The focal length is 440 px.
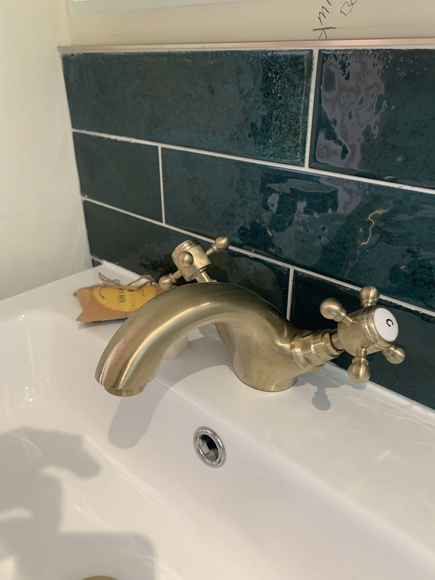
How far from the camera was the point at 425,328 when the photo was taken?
394 millimetres

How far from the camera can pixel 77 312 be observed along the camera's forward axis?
0.58 metres

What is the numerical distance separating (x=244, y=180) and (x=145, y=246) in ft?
0.73

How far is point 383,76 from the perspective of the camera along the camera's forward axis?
346 mm

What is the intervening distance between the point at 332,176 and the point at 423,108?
0.09m

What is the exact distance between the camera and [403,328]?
41 centimetres

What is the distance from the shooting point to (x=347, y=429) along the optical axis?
0.41 meters

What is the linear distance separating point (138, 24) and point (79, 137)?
20 cm

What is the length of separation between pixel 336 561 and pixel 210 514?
13cm

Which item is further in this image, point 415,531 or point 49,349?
point 49,349

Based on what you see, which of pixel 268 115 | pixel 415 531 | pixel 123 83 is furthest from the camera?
pixel 123 83

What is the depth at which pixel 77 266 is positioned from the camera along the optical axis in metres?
0.75

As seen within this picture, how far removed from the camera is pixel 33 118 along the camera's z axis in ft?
2.03

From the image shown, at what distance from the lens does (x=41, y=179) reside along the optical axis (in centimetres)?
66

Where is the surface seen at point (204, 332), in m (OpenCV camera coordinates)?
(-0.02, 0.05, 0.55)

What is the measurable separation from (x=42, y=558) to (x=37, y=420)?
174mm

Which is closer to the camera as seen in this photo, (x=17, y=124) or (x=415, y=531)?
(x=415, y=531)

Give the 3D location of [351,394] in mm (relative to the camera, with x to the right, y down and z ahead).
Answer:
(138, 107, 449)

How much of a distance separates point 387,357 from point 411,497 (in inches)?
4.3

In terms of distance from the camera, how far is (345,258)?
42cm

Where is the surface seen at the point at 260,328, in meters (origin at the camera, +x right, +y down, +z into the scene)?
(0.04, 0.04, 0.40)

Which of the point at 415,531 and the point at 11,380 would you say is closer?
the point at 415,531

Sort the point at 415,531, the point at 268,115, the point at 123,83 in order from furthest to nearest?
the point at 123,83, the point at 268,115, the point at 415,531
